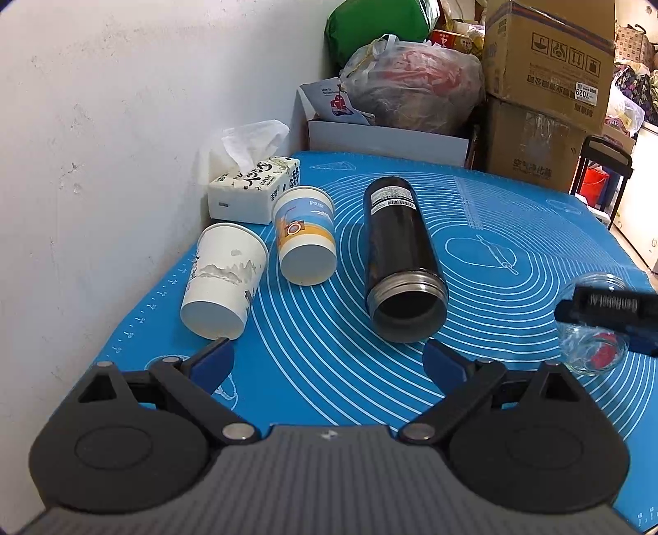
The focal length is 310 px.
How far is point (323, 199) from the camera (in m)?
0.309
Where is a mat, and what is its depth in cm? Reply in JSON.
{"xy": [524, 336], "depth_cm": 23.4}
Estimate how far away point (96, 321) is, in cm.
22.7
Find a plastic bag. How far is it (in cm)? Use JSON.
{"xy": [411, 82], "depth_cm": 58.3}
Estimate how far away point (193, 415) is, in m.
0.063
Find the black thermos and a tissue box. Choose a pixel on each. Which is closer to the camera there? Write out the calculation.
Black thermos: pixel (401, 254), depth ~ 22.6 cm
Tissue box: pixel (252, 185), depth ~ 35.4 cm
Depths: 22.6 < 35.4
Answer: black thermos
